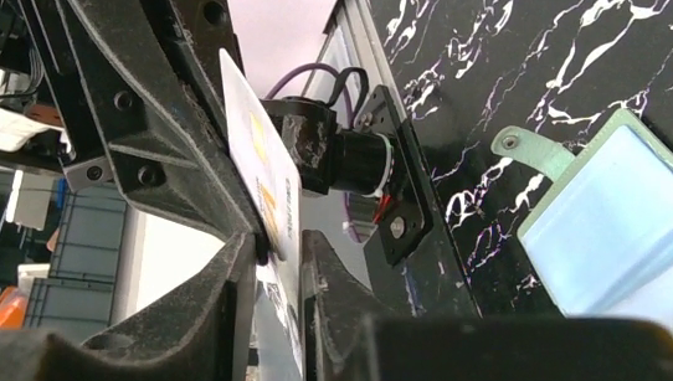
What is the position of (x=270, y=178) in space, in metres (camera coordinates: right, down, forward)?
(-0.016, -0.003, 0.128)

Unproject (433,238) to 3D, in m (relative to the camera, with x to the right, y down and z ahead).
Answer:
(0.081, 0.041, 0.462)

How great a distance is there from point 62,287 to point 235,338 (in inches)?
105.85

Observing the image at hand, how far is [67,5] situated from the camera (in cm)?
16.5

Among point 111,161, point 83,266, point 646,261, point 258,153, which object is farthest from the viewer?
point 83,266

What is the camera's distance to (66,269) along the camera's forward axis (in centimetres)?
246.8

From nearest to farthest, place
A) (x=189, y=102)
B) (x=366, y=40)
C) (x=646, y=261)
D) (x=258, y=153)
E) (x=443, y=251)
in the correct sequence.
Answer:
(x=258, y=153) < (x=189, y=102) < (x=646, y=261) < (x=443, y=251) < (x=366, y=40)

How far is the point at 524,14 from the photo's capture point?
397 mm

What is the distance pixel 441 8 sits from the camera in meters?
0.506

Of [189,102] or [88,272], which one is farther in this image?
[88,272]

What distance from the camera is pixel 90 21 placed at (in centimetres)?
15.7

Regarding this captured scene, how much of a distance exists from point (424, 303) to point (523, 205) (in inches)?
5.29

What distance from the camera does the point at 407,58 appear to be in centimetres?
55.2

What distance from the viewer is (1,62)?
259mm

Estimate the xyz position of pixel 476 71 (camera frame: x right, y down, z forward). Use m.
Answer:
(0.112, -0.097, 0.440)

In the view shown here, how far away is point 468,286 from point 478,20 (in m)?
0.215

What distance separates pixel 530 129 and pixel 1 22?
31.6 cm

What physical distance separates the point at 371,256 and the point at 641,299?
1.004ft

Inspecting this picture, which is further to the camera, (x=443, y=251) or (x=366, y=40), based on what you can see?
(x=366, y=40)

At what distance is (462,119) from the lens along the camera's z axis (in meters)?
0.447

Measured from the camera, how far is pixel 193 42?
166mm

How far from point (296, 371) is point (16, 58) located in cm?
54.2

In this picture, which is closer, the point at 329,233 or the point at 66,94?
the point at 66,94
